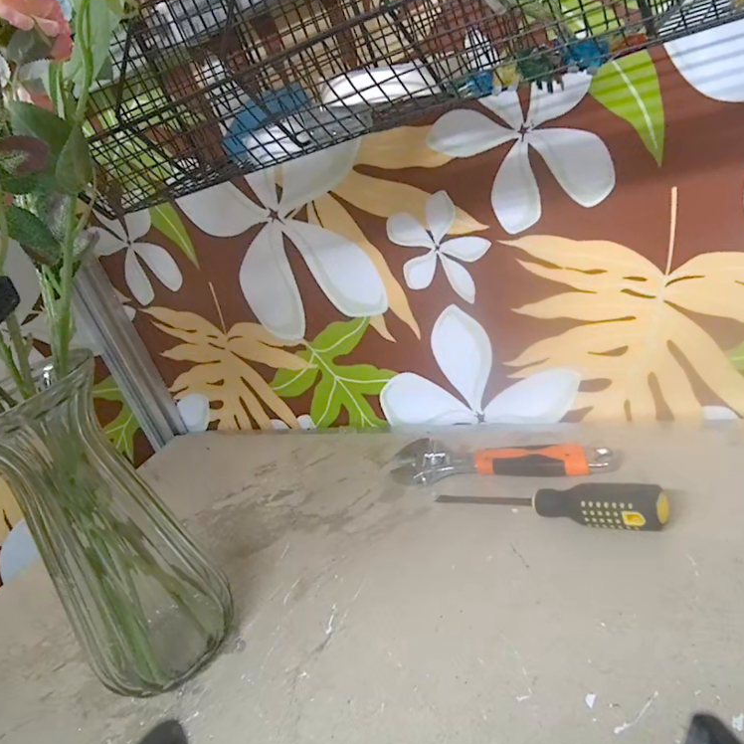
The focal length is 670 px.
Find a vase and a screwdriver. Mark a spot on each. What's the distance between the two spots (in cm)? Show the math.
Vase: at (145, 596), depth ≈ 46.3 cm
Screwdriver: at (603, 505), depth ≈ 44.2 cm
Offset across the image ≈ 31.7 cm
Depth offset = 46.3 - 44.2 = 2.1 cm
Distance = √(offset across the image² + depth offset²) = √(31.7² + 2.1²) = 31.8 cm
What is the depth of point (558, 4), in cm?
43.8
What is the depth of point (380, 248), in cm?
61.9
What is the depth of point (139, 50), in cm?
57.5
